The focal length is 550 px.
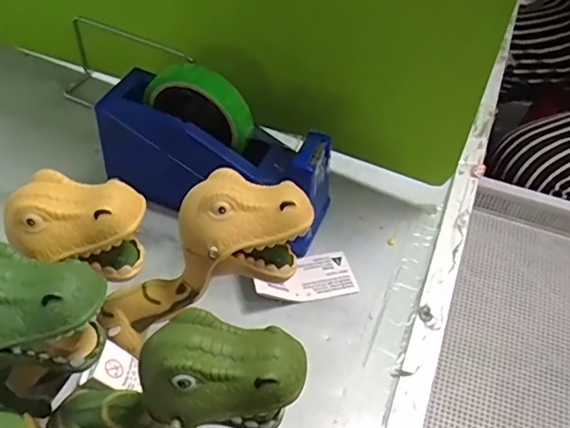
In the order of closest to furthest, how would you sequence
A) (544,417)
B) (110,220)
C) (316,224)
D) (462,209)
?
(110,220)
(316,224)
(462,209)
(544,417)

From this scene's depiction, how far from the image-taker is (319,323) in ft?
1.485

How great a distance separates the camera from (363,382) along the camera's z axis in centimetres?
42.3

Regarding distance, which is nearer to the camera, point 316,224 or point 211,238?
point 211,238

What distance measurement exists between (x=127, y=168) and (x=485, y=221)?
60.6 centimetres

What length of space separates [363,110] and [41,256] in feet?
1.144

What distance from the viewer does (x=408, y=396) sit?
0.418 metres

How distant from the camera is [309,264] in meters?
0.492

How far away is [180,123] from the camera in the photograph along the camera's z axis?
459 millimetres

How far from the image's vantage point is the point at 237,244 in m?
0.294

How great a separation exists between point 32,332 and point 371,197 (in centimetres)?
38.3

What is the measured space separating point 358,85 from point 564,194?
1.943 feet

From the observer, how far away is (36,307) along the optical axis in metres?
0.234

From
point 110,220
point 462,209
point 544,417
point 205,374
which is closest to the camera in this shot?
point 205,374

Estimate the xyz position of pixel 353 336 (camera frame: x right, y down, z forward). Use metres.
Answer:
(0.055, 0.099, 0.447)

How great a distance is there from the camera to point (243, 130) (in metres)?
0.454

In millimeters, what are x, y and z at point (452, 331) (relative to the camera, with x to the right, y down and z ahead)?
(221, 155, 731)

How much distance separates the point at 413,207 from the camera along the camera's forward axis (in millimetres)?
558

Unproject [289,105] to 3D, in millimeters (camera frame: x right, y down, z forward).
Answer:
(5, -114, 584)

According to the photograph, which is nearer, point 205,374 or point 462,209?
point 205,374

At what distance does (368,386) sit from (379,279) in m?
0.102

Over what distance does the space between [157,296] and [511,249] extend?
2.221 ft
